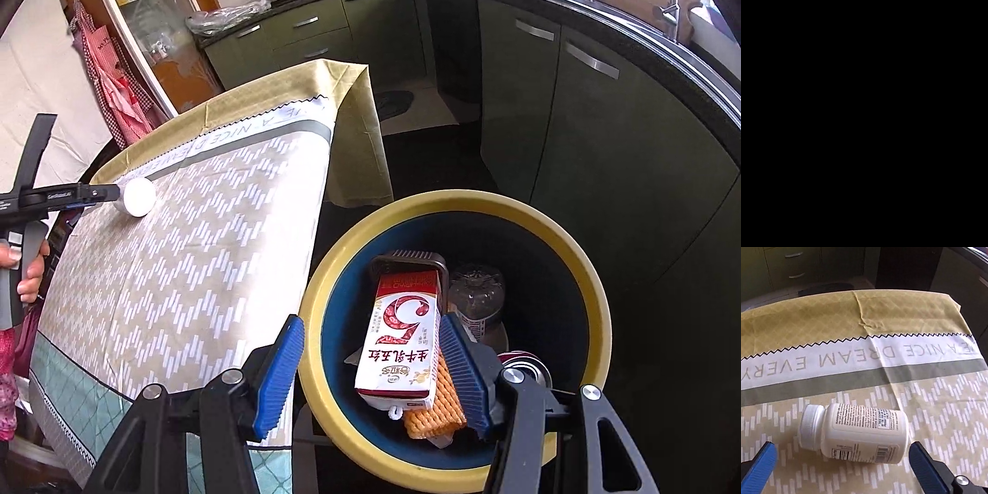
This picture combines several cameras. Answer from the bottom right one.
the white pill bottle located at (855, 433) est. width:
43 mm
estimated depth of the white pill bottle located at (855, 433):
123 mm
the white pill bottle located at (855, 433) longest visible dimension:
83 mm
